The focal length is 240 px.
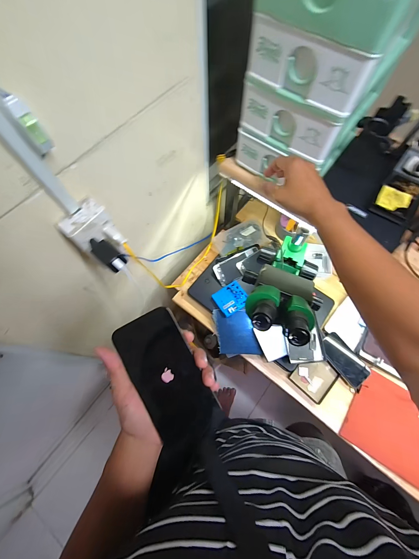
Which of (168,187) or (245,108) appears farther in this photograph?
(168,187)

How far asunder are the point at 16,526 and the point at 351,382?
1.462 meters

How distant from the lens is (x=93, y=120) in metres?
0.326

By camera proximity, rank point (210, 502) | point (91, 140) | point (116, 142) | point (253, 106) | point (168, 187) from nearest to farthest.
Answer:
point (210, 502) → point (91, 140) → point (116, 142) → point (253, 106) → point (168, 187)

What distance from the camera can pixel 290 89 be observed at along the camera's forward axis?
367 mm

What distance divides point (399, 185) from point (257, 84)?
343 mm

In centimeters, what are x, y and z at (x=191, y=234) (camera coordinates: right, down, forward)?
(-5.8, -14.7, 78.4)

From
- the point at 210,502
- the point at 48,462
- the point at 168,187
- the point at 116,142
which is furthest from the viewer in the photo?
the point at 48,462

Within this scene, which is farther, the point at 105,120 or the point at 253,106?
the point at 253,106

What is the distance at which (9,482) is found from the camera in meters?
0.901

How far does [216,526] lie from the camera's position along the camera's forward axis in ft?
0.717

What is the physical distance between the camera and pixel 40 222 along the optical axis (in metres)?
0.353

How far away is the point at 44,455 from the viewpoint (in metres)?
1.026

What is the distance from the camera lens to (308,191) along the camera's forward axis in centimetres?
36.0

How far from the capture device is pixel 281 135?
43.7cm

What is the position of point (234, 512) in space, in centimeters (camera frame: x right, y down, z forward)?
(2.3, 22.1, 22.9)

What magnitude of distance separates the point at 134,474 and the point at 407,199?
2.109 feet

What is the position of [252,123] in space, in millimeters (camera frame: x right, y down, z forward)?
(82, -294, 455)

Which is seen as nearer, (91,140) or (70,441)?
(91,140)

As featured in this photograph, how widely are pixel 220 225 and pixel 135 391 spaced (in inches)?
25.20

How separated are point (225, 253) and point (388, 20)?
569 millimetres

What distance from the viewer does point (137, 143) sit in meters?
0.409

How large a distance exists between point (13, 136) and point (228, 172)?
0.408 metres
